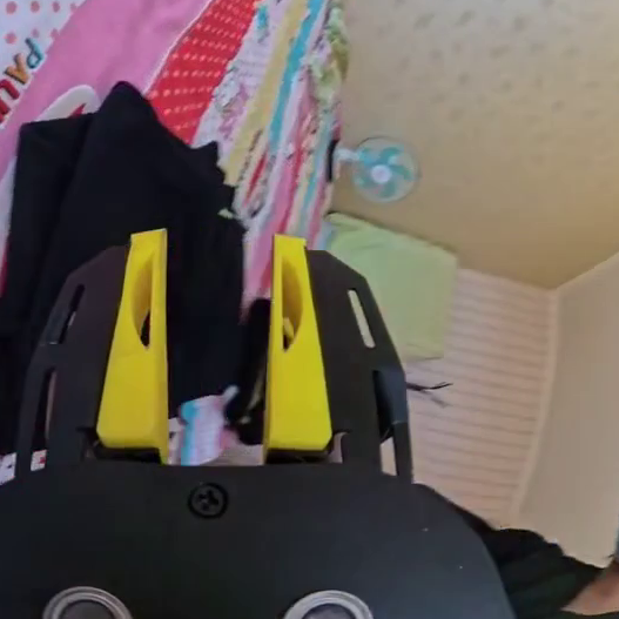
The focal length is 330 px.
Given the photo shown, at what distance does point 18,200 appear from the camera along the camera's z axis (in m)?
0.154

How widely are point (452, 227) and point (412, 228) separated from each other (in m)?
0.314

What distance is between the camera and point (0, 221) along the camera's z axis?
0.148m

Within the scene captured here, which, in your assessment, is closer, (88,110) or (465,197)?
(88,110)

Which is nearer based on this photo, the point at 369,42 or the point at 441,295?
the point at 369,42

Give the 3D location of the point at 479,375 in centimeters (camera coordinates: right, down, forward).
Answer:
(149.4, 60.4, 277.9)

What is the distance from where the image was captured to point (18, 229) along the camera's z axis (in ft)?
0.528

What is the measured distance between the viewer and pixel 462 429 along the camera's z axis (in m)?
2.684

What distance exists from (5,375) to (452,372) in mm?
3003

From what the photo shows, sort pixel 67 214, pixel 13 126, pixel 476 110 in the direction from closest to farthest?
1. pixel 13 126
2. pixel 67 214
3. pixel 476 110

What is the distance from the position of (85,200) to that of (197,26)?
0.840 ft

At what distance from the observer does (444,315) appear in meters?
2.586

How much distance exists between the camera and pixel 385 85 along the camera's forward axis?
4.274ft

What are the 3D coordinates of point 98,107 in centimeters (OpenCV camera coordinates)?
(-16.6, -16.1, 19.5)

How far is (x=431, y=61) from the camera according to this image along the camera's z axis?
1122 millimetres

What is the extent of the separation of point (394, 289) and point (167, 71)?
7.955 ft

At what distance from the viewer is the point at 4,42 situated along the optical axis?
93mm

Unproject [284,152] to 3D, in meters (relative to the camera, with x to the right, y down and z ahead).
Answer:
(-0.049, -0.390, 0.768)

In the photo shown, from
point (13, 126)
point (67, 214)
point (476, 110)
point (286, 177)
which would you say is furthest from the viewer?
point (476, 110)

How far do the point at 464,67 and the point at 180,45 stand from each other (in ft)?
4.518

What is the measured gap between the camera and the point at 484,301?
9.591 ft

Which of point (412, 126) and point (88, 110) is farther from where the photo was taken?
point (412, 126)

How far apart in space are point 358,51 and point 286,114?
2.626 ft
